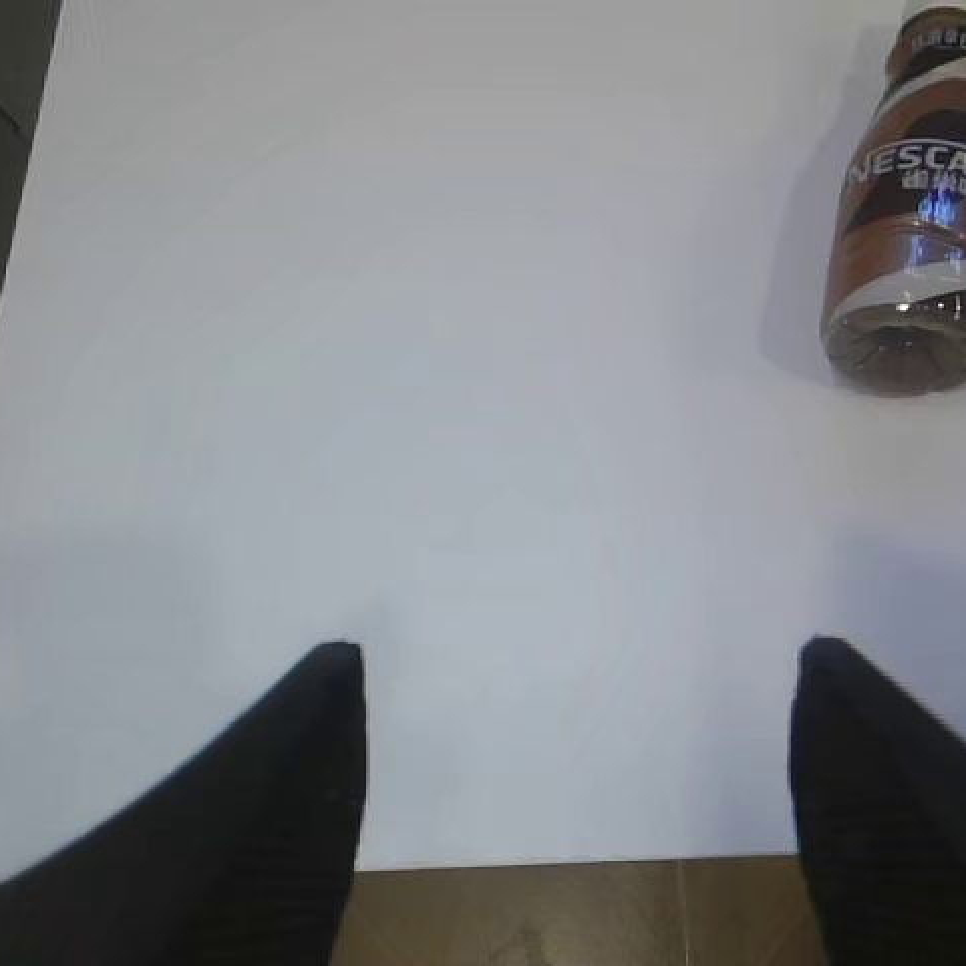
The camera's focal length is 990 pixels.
how far ahead of the gripper tips is the coffee along its axis
(Unit: mm)
Answer: 237mm.
in gripper-cam coordinates, is the coffee an up move or a down move?
Answer: Up.
To center the gripper on the coffee, go left or right?
Answer: Right.
